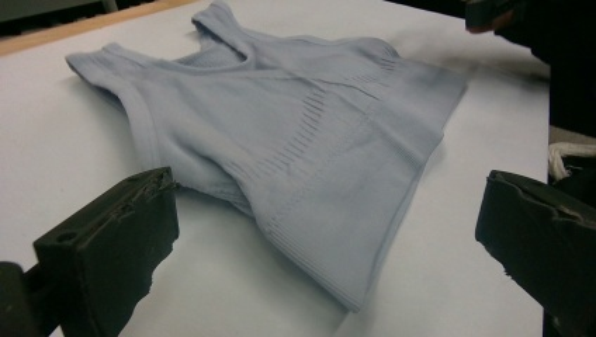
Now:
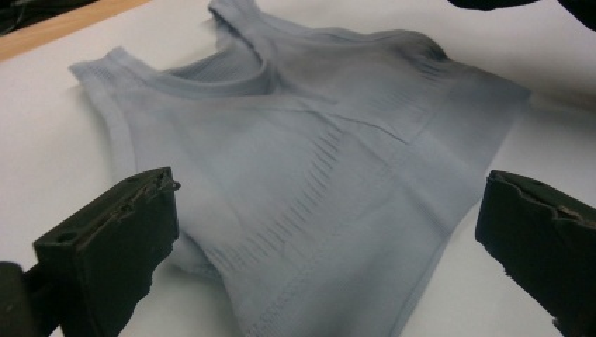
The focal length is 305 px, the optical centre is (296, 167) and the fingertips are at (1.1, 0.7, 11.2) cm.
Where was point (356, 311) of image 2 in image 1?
[354, 218]
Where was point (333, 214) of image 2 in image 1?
[326, 148]
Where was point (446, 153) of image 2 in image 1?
[410, 109]
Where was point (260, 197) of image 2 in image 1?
[263, 137]
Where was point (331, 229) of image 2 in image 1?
[325, 158]
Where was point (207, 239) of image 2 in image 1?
[224, 156]
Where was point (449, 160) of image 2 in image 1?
[413, 114]
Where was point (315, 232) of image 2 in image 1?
[313, 159]
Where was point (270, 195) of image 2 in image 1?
[271, 136]
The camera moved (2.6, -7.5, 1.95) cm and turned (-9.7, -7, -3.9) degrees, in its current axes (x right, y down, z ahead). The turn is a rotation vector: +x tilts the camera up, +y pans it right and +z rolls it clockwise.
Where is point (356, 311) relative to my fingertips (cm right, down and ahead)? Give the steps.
Match in image 1: (354, 218)
Lens distortion: small
Without the rotation = (354, 218) rotated by (9.7, 7, 3.9) degrees = (391, 172)
Parallax in y = 172 - 311 = -139 px
Pixels from centre = 172 - 167 = 5 px
Depth = (focal length × move down - pixels from centre × move ahead) / parallax = (305 × (-7.5) - 5 × 1.95) / (-139) = (-2287.5 - 9.75) / (-139) = -2297.25 / (-139) = 16.5 cm
Right of the camera = (x - centre x) × depth / focal length = (356 - 296) × 16.5 / 305 = 3.2 cm
Down from the camera = (y - centre y) × depth / focal length = (311 - 167) × 16.5 / 305 = 7.8 cm
From the fingertips = (right, down, depth) - fingertips = (3.2, 7.8, 16.5) - (1.1, 0.7, 11.2) = (2.1, 7.1, 5.3) cm
Between the fingers? no
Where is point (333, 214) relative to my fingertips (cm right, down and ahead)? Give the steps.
Match in image 1: (326, 148)
Lens distortion: small
Without the rotation = (326, 148) rotated by (9.7, 7, 3.9) degrees = (369, 98)
Parallax in y = 98 - 214 = -116 px
Pixels from centre = 98 - 167 = -69 px
Depth = (focal length × move down - pixels from centre × move ahead) / parallax = (305 × (-7.5) - (-69) × 1.95) / (-116) = (-2287.5 - (-134.55)) / (-116) = -2152.95 / (-116) = 18.6 cm
Right of the camera = (x - centre x) × depth / focal length = (333 - 296) × 18.6 / 305 = 2.3 cm
Down from the camera = (y - centre y) × depth / focal length = (214 - 167) × 18.6 / 305 = 2.9 cm
From the fingertips = (right, down, depth) - fingertips = (2.3, 2.9, 18.6) - (1.1, 0.7, 11.2) = (1.2, 2.2, 7.4) cm
Between the fingers? no
